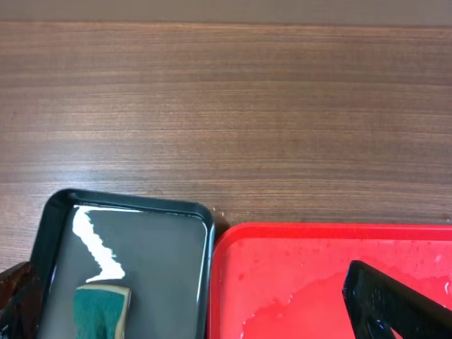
Which way should I jog the tool to line it up with the wet tray @ (x=121, y=240), left or right?
A) right B) left
B) left
Would the wet tray @ (x=121, y=240) remain out ahead of the end effector after it moves 100 mm forward?
A) Yes B) No
A) Yes
how much further forward from the jaw tips to the green sponge @ (x=101, y=300)
A) 51 mm B) 239 mm C) 86 mm D) 143 mm
D) 143 mm
Do the fingers need to come up or go down in the wrist cam's view to aim at the green sponge @ (x=101, y=300)?
A) down B) up
A) down
What's the lateral misalignment of the green sponge @ (x=101, y=300) relative to the jaws?
A) 90 mm right B) 90 mm left
B) 90 mm left
